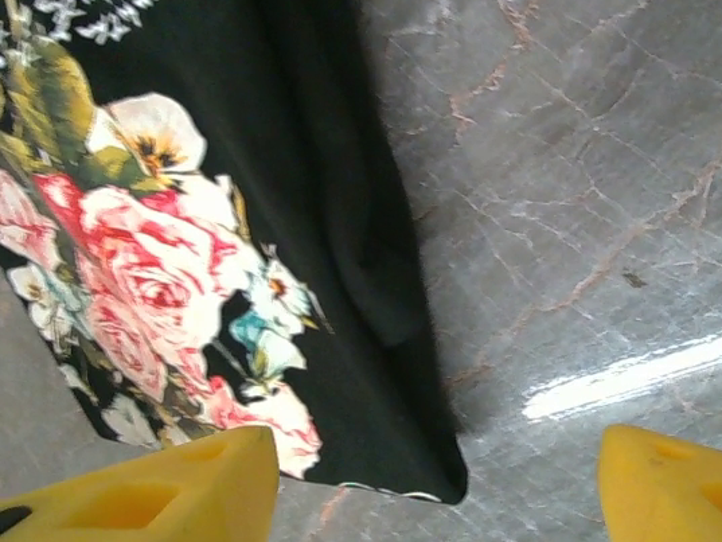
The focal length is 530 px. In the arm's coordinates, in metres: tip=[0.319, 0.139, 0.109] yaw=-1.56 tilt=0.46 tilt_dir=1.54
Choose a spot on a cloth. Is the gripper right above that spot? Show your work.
Cloth: at (210, 260)
Where the gripper would land: (566, 252)
Error right in the picture ~ -0.119 m
Error up in the picture ~ -0.012 m
Picture right, in the arm's axes = (cos(yaw), sin(yaw)) = (cos(-1.56), sin(-1.56)) = (0.011, -1.000)
Picture up, in the arm's axes = (-sin(yaw), cos(yaw)) = (1.000, 0.011)
Move = error right * picture right + error up * picture up = -0.119 * (0.011, -1.000) + (-0.012) * (1.000, 0.011) = (-0.013, 0.119) m
Target = tip + move = (0.319, 0.139) + (-0.013, 0.119) = (0.306, 0.258) m
Distance to move = sqrt((-0.013)**2 + 0.119**2) = 0.120 m
Lined up (within 0.02 m)? 0.120 >= 0.02, so no
